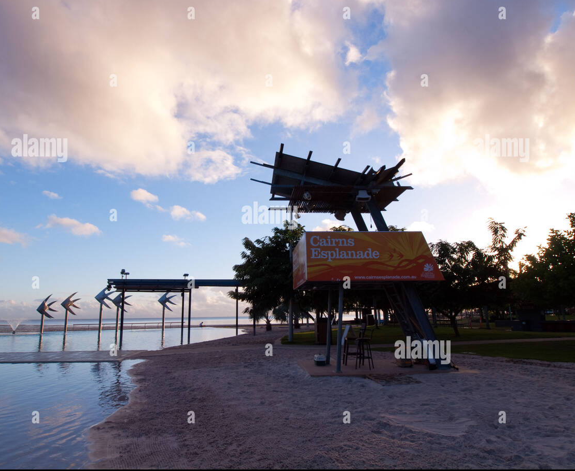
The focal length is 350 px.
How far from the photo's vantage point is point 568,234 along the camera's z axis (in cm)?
2120

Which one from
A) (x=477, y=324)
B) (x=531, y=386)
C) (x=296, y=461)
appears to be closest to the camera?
(x=296, y=461)

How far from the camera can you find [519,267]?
84.6ft

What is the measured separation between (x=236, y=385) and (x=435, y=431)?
7043mm

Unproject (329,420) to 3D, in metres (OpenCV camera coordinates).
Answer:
(0.87, 3.91, 7.43)

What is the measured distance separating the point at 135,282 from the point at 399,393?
28278 millimetres

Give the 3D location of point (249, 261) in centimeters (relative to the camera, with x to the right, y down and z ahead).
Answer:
(-366, 255, 3342)

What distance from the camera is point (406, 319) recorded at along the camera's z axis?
15.2m

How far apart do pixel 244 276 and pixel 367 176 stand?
67.4 feet

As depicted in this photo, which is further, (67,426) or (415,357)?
(415,357)

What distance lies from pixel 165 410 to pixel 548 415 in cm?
861

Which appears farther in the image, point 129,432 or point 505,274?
point 505,274

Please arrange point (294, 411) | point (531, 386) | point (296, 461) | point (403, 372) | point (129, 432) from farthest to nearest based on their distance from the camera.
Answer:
point (403, 372), point (531, 386), point (294, 411), point (129, 432), point (296, 461)

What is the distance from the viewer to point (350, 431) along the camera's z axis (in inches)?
263

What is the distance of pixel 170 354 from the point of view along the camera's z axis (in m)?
22.5

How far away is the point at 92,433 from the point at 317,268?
8546mm

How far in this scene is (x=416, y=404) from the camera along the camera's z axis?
8711mm

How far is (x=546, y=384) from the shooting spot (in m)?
11.0

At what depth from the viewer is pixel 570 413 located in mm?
7719

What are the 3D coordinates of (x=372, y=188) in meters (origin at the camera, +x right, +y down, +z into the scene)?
(3.73, -2.05, 15.84)

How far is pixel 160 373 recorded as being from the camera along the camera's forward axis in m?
14.8

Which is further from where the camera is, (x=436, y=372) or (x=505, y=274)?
(x=505, y=274)

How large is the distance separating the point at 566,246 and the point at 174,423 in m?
22.7
